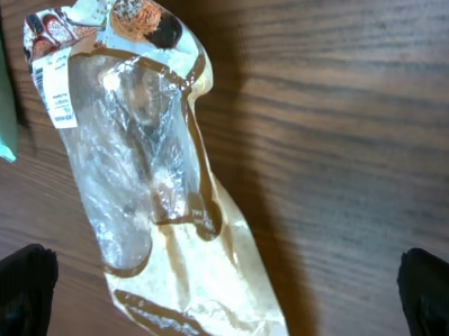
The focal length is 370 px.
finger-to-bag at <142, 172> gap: 9.3 centimeters
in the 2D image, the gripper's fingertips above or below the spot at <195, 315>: above
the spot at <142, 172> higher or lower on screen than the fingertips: higher
